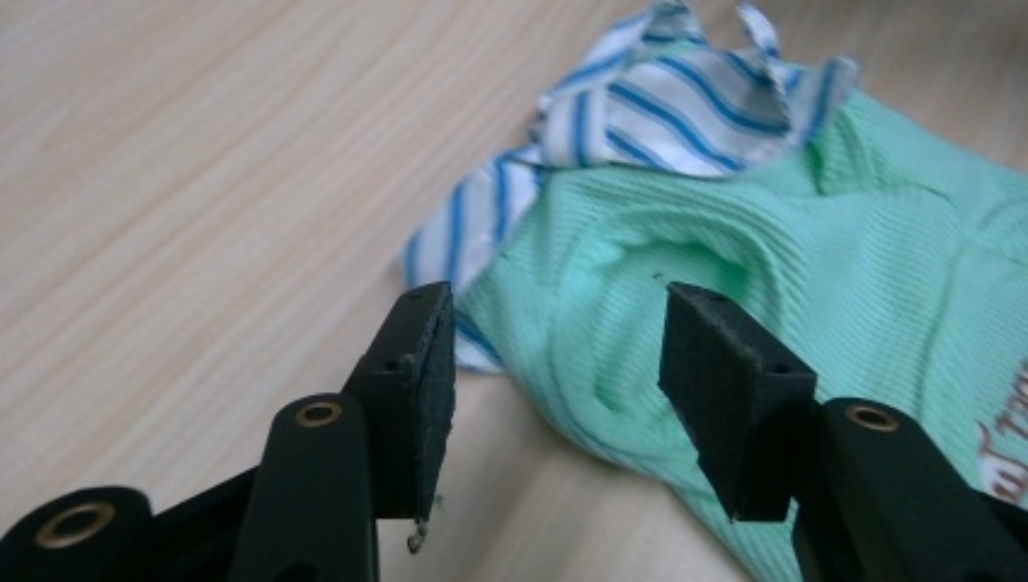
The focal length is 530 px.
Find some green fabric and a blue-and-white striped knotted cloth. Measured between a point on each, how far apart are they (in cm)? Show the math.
Green fabric: at (861, 241), depth ~ 15.5 cm
Blue-and-white striped knotted cloth: at (682, 107), depth ~ 15.4 cm
Difference in the image plane ~ 6.6 cm
Depth difference = 15.5 - 15.4 = 0.1 cm
Total distance = sqrt(difference in the image plane**2 + depth difference**2) = sqrt(6.6**2 + 0.1**2) = 6.6 cm
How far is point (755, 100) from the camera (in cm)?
15.4
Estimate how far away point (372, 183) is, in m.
0.18
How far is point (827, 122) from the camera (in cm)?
16.0
